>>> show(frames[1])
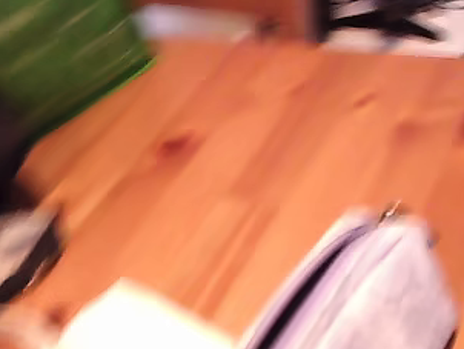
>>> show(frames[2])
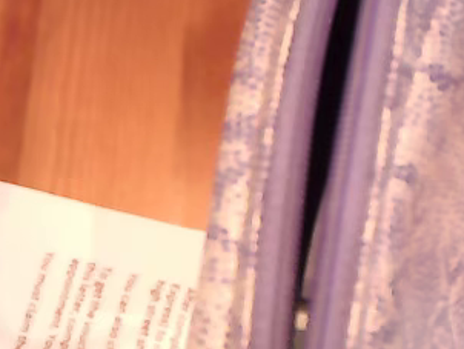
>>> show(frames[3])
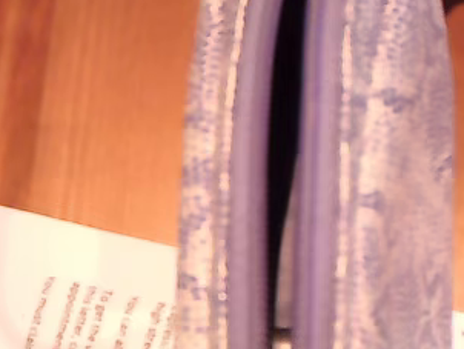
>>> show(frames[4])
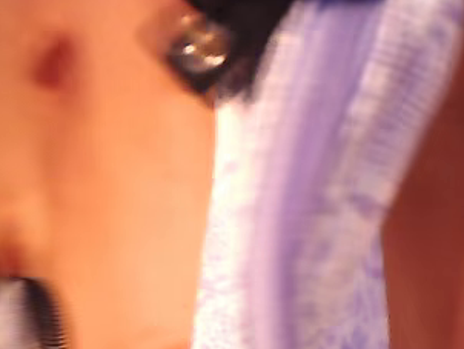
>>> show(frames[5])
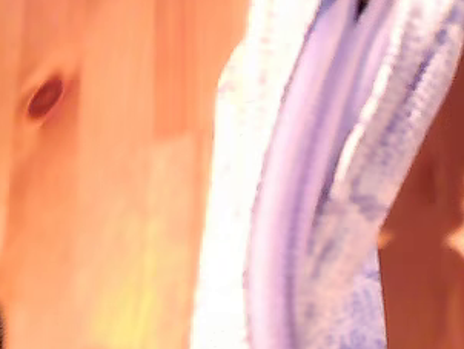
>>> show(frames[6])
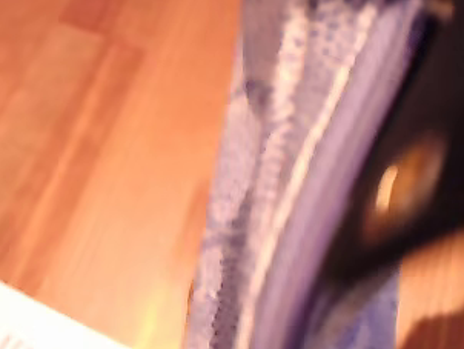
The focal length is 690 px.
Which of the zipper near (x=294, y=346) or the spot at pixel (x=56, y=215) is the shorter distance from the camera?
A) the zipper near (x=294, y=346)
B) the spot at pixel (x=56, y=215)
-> A
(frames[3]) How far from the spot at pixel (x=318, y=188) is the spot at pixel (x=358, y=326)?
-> 2.2 cm
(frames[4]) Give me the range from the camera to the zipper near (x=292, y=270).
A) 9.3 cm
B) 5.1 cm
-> A
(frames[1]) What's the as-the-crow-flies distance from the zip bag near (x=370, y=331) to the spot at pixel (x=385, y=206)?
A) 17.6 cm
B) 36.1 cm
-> A
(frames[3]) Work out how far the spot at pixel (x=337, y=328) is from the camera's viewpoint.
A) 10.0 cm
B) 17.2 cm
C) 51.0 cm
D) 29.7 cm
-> A
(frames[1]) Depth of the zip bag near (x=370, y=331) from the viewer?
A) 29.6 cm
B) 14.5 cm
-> A
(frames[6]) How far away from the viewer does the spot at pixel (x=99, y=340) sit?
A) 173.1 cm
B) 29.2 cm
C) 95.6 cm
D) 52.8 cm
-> B
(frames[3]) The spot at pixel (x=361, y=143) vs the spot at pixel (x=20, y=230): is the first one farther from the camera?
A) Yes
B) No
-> B
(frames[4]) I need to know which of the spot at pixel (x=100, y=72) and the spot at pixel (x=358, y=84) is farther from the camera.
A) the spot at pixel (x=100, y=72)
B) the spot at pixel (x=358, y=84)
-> A
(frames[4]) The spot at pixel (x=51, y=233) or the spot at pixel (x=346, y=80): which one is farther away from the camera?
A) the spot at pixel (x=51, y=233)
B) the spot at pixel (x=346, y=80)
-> A
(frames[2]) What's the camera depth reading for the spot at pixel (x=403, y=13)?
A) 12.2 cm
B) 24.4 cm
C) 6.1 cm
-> A
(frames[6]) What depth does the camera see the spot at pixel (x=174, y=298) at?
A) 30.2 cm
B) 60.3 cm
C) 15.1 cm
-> A
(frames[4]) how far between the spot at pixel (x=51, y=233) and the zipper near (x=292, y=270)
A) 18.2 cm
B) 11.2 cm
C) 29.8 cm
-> C
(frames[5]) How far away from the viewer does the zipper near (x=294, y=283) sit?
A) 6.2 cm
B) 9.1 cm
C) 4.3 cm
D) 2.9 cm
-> B
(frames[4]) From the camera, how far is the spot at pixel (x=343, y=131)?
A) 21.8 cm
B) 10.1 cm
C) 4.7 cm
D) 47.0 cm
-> B
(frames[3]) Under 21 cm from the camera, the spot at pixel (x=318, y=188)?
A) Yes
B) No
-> A
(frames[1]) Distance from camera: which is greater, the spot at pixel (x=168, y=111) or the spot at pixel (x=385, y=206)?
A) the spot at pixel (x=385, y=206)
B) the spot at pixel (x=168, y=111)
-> B
